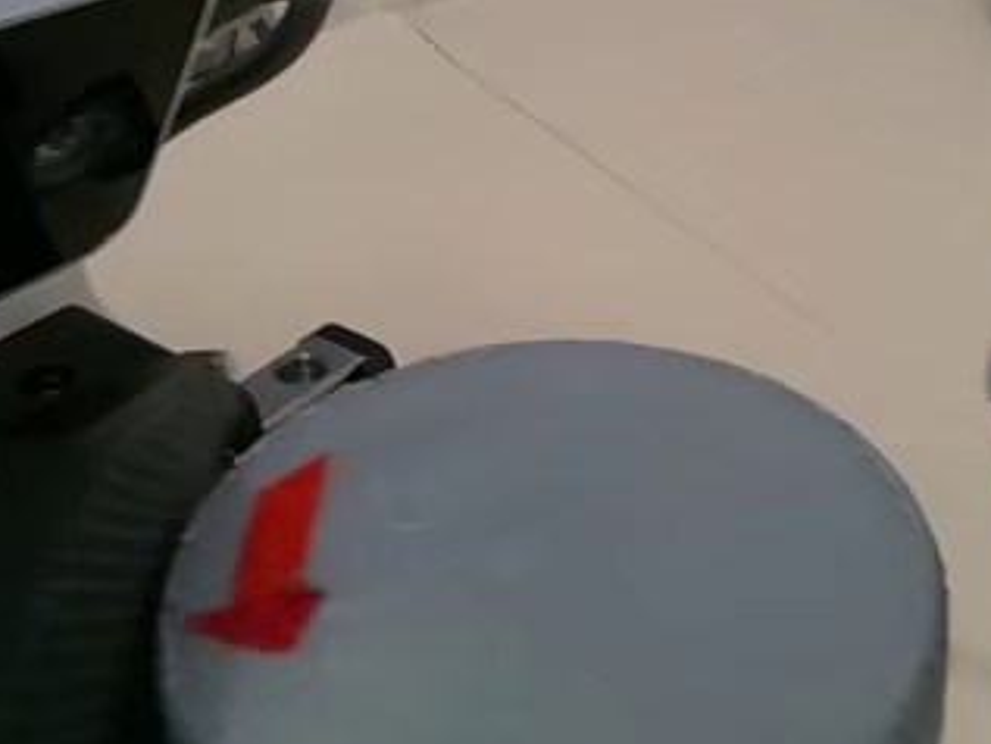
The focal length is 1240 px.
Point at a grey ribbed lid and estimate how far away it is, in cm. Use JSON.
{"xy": [567, 642], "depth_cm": 7.0}
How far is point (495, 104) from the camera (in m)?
0.558
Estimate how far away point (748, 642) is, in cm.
6.9
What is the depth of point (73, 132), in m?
0.107
